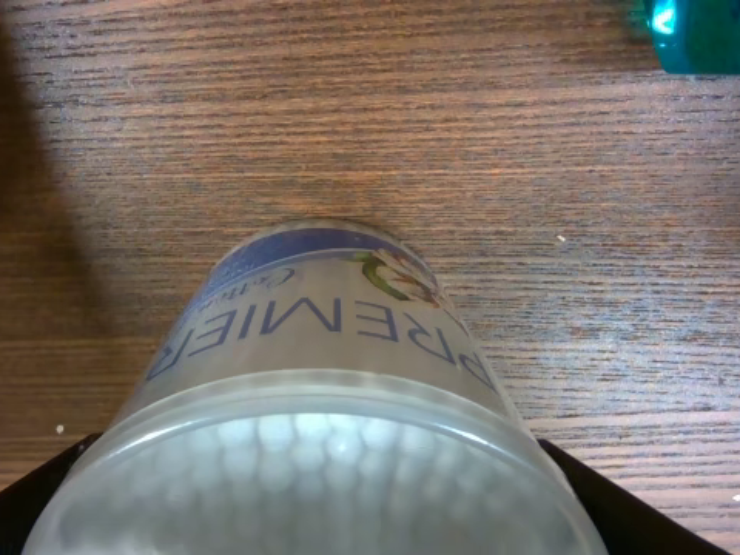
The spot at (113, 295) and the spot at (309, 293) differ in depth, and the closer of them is the spot at (309, 293).
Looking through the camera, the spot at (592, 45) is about 11.7 centimeters away.
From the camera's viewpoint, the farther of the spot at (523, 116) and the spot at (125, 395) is the spot at (125, 395).
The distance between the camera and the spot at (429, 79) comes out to 11.8 centimeters.
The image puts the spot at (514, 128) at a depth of 12.3 centimeters.
